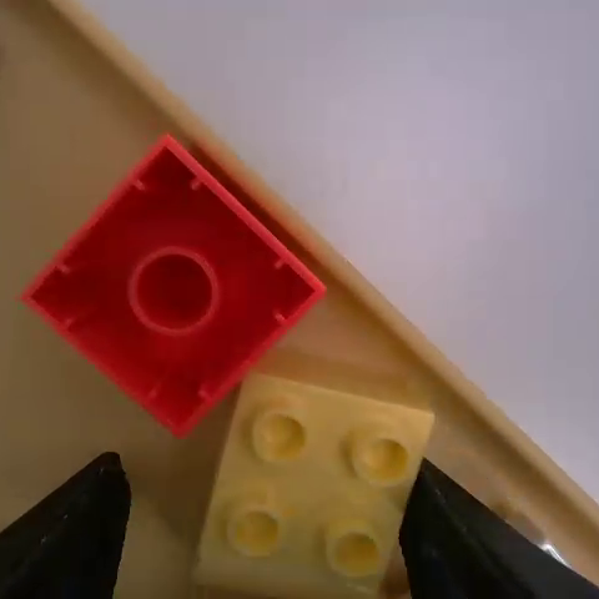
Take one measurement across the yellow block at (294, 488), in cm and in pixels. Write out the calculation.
True size ≈ 3.0 cm
Endpoints: (219, 469), (402, 516)
Size in the image = √((402 - 219)² + (516 - 469)²) = 189 px
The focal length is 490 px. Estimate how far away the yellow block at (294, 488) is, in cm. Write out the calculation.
Distance from the camera = focal length · true size / size in the image = 490 · 3.0 / 189 = 7.8 cm
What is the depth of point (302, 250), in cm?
9.2
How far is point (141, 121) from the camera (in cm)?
8.8
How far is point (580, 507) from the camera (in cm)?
10.0
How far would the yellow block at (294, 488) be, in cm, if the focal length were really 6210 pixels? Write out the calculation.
Distance from the camera = focal length · true size / size in the image = 6210 · 3.0 / 189 = 98.6 cm
